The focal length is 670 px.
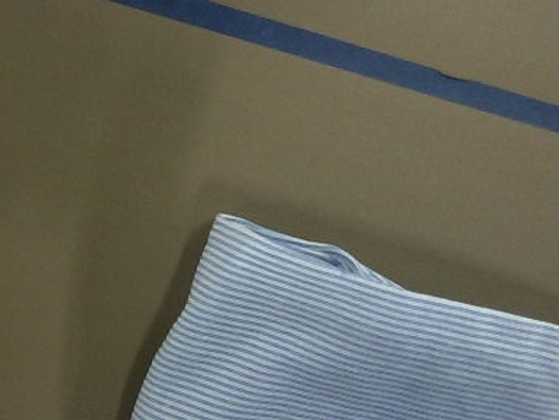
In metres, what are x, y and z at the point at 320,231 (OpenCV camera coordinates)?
(0.015, 0.008, 0.247)

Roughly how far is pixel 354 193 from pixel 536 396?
3.90 inches

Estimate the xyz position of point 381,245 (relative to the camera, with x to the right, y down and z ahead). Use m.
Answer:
(0.038, 0.013, 0.251)

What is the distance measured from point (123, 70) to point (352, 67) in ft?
0.269

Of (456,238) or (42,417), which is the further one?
(456,238)

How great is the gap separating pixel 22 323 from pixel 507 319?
0.169 m

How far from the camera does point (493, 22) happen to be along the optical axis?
0.829 feet

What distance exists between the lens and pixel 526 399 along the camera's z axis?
25.3cm

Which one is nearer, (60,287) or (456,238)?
(60,287)

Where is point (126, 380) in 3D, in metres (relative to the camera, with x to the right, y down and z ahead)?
(-0.054, 0.060, 0.239)

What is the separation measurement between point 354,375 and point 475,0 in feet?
0.473

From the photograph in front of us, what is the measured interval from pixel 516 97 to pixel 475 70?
1.9 centimetres

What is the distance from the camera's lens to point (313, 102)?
24.3cm

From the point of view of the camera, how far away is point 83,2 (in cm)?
22.7

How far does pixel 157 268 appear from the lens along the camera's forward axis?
9.37 inches

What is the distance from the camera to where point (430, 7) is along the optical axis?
0.248 metres

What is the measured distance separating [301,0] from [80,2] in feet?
0.256

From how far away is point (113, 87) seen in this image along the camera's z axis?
0.758ft

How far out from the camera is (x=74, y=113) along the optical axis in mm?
229

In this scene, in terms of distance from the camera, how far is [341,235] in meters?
0.249
